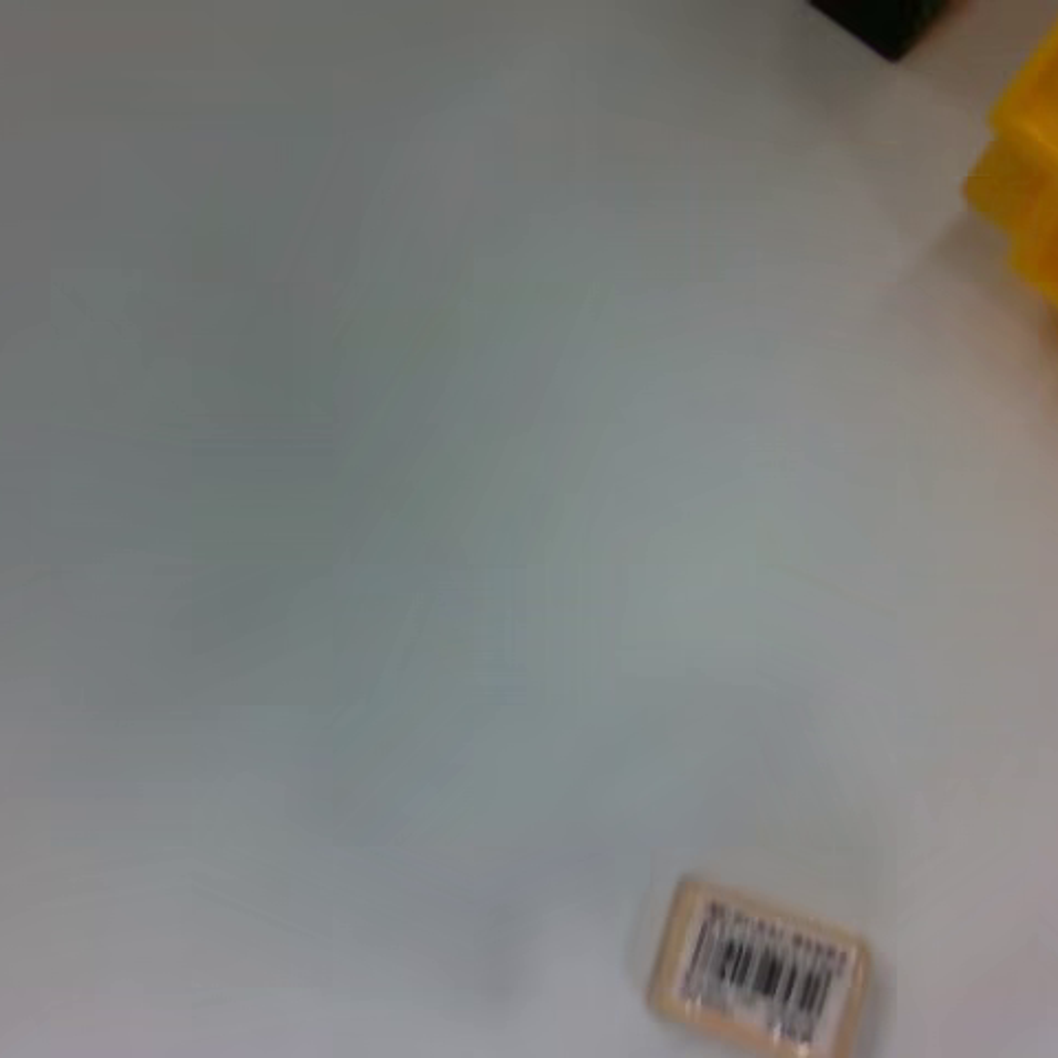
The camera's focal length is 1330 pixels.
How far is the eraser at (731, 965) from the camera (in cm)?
21.3
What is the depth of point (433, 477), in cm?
25.5
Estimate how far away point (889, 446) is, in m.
0.252
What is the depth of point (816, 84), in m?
0.269
